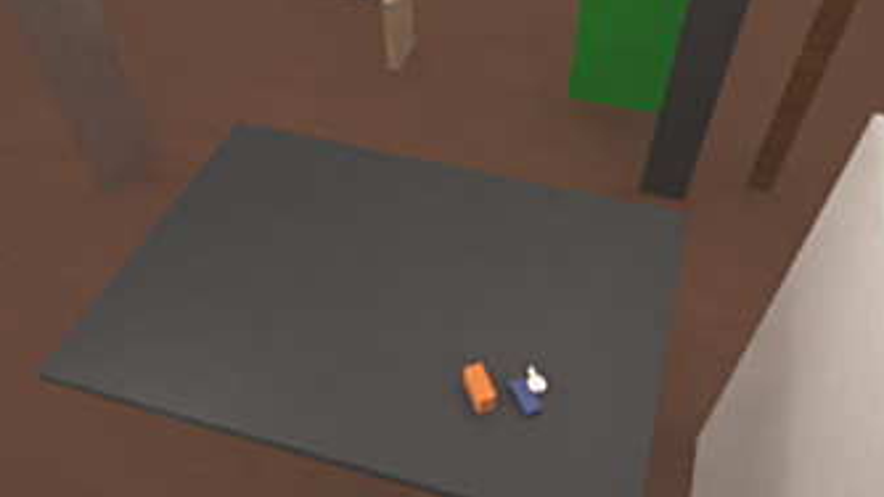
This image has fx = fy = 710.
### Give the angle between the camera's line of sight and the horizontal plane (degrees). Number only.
47

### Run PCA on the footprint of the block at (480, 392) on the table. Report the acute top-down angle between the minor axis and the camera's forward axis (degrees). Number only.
71

